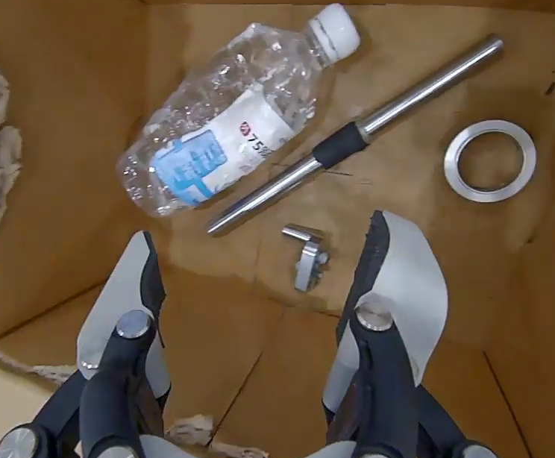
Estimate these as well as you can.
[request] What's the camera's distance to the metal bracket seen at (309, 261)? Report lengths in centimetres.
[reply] 26.6
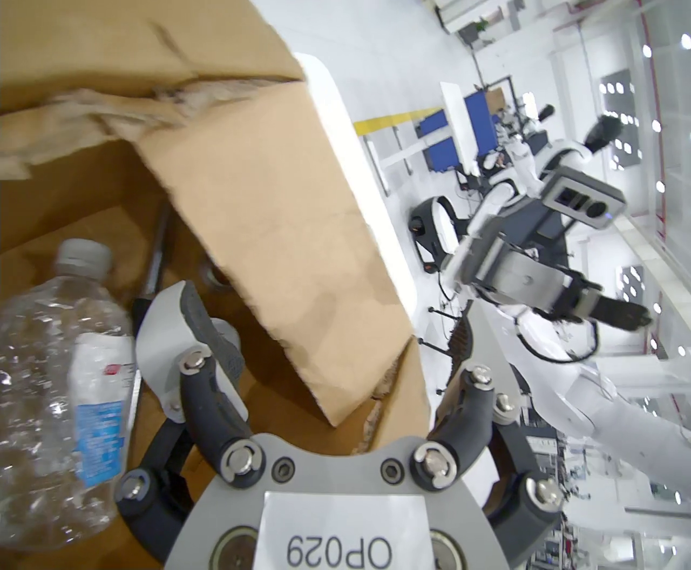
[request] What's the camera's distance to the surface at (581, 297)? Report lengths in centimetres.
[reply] 20.7
